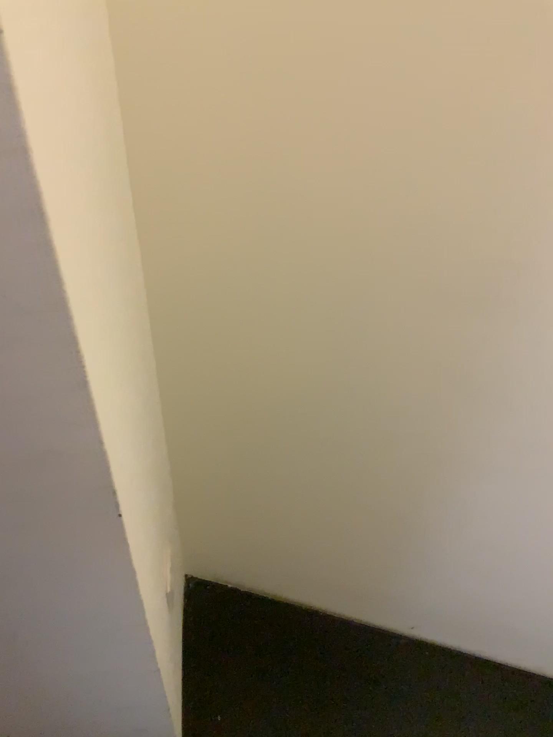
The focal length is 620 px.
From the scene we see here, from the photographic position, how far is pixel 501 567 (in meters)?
1.14

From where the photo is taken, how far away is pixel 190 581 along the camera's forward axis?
1.50 m

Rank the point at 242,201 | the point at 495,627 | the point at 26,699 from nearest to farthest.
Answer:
the point at 242,201 < the point at 26,699 < the point at 495,627

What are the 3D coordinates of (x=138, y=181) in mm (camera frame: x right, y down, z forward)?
(-174, -228, 784)

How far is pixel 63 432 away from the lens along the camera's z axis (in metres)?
0.52

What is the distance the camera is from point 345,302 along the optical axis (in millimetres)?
832

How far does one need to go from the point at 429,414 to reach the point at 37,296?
2.14ft

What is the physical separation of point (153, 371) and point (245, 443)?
22 cm

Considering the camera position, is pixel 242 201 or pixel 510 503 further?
pixel 510 503

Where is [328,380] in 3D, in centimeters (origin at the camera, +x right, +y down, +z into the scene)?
(8, 3, 94)

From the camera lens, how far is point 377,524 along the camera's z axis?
3.80 feet

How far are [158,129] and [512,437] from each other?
649mm

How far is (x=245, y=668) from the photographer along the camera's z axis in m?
1.35

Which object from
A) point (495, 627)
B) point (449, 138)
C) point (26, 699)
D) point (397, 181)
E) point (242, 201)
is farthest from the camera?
point (495, 627)

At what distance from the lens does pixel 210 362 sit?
98 centimetres

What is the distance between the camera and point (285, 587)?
143cm

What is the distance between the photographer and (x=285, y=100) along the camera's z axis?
667 mm

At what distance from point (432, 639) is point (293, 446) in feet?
2.17

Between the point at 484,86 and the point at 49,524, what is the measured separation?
610 millimetres

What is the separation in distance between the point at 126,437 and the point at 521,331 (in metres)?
0.50

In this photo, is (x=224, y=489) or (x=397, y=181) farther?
(x=224, y=489)

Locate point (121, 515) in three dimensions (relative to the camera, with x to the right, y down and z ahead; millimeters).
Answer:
(-157, 157, 625)

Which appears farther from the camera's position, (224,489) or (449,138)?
(224,489)
